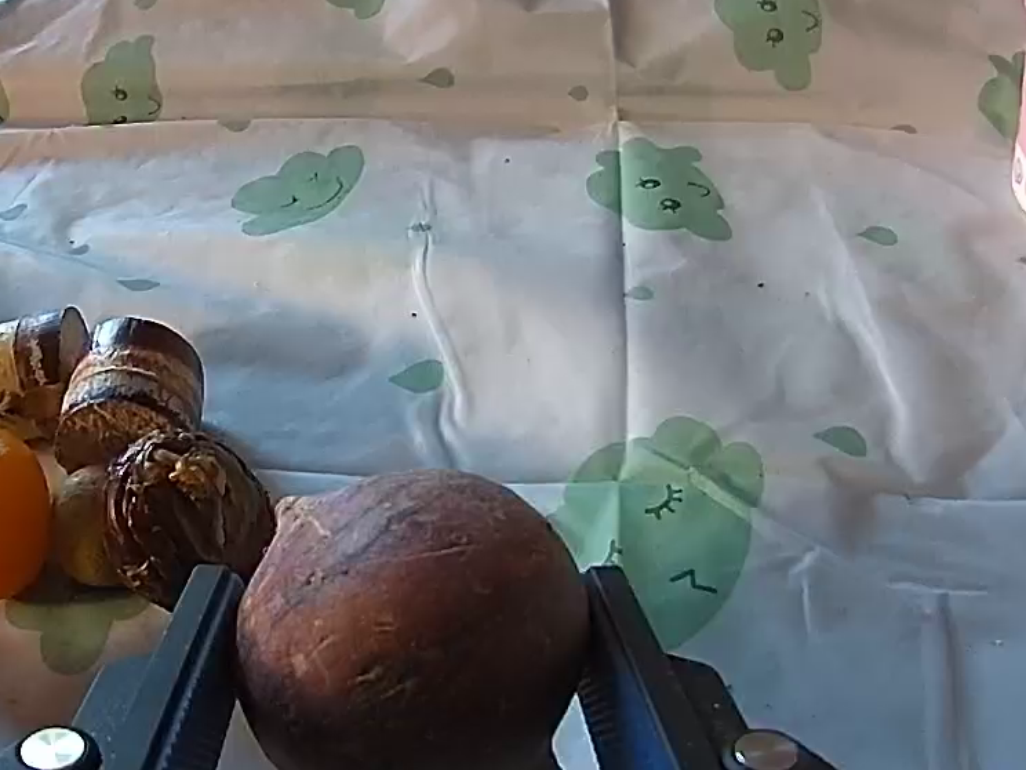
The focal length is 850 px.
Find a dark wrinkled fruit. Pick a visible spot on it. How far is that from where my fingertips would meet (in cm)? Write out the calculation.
Where the fingertips would meet: pixel (409, 599), depth ≈ 12.9 cm
Dark wrinkled fruit: pixel (188, 501), depth ≈ 15.4 cm
Ahead = object depth - fingertip depth = 15.4 - 12.9 = 2.5 cm
Right of the fingertips ≈ -4.1 cm
Down from the fingertips ≈ -1.1 cm
Straight-line distance = √(ahead² + right² + down²) = √(2.5² + (-4.1)² + (-1.1)²) = 4.9 cm
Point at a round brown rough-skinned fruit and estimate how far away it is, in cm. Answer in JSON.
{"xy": [410, 613], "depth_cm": 9.0}
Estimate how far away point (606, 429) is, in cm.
18.4
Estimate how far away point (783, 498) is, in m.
0.163
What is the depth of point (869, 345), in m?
0.197
